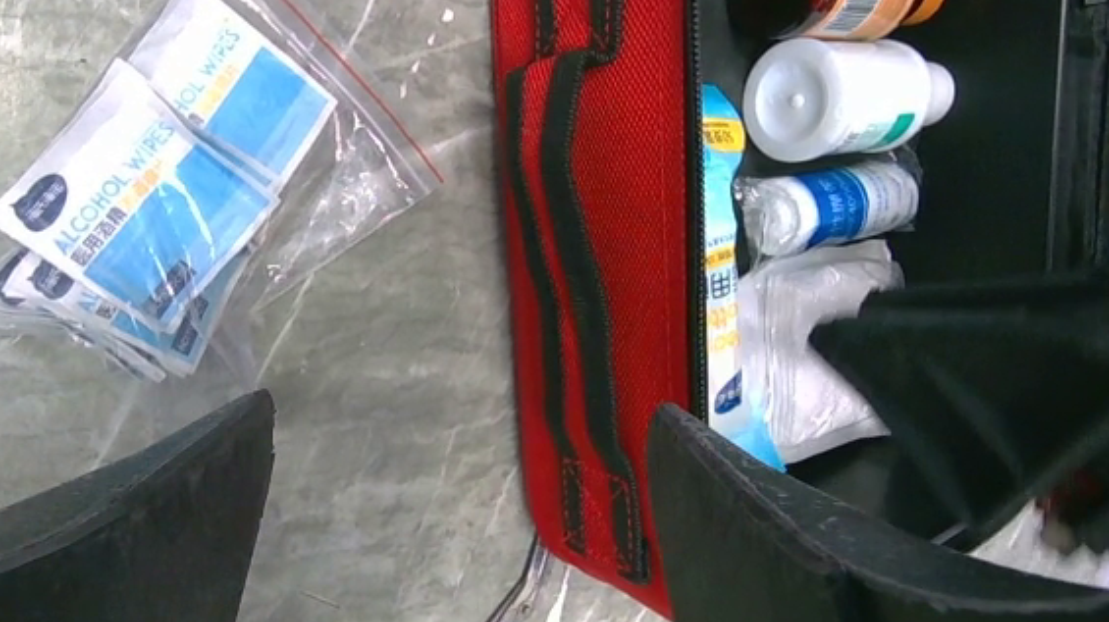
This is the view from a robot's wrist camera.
If the arm reached for the image centre instead of the blue-labelled bottle near [825, 208], which way would it be off from the blue-labelled bottle near [825, 208], left or right?
[A] left [B] right

A

If x were measured leftward from the right edge, which of the blue-labelled bottle near [825, 208] and the image centre would have the higher x, the centre or the object?
[A] the centre [B] the object

A

If I push the white bottle near [835, 91] from its left side, will it move away from the centre or toward the centre of the photo?
[A] away from the centre [B] toward the centre

A

If the image is covered over from the top downward, is the blue-labelled bottle near [825, 208] hidden before the white bottle near [835, 91]?
[A] yes [B] no

B

If you ran np.fliplr on the photo, which side would the white bottle near [835, 91] appear on, left or right?
[A] left [B] right

A

